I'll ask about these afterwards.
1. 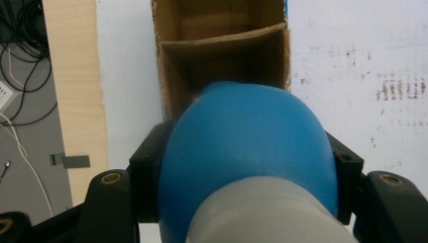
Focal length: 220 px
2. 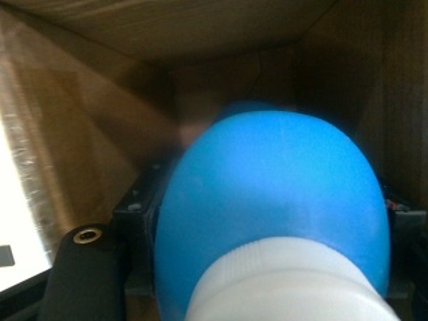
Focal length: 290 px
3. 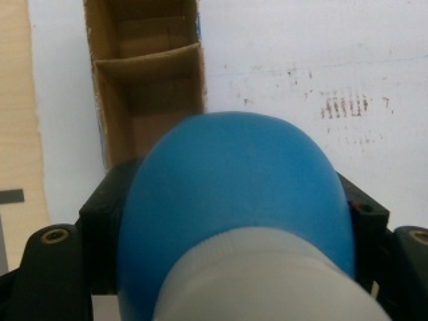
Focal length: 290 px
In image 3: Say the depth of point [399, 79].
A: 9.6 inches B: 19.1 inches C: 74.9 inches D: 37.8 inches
B
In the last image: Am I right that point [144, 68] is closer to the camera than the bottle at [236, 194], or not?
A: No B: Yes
A
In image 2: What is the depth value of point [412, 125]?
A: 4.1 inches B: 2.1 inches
A
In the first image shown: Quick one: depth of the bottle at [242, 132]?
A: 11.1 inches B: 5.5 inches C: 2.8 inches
C
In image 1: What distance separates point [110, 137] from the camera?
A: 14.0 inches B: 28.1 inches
A
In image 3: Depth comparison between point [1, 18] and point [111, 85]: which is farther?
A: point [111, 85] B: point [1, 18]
B
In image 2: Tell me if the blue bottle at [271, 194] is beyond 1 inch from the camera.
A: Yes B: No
A
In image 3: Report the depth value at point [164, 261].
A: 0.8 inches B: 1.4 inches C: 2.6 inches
C
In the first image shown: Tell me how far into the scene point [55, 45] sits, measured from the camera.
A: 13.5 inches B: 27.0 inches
A
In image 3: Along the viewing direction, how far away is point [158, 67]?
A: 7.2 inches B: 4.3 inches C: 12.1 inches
C
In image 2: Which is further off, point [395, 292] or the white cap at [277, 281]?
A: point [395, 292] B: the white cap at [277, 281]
A
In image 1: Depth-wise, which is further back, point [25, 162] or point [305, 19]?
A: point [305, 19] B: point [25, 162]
B
